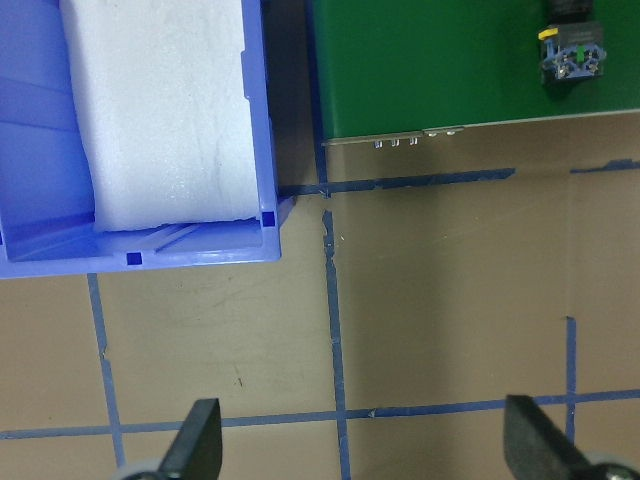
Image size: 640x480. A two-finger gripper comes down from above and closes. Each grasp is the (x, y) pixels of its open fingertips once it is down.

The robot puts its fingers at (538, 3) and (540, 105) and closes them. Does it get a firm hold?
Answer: No

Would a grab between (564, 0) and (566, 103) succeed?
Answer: Yes

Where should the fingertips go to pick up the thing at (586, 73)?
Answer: [[560, 12], [579, 91]]

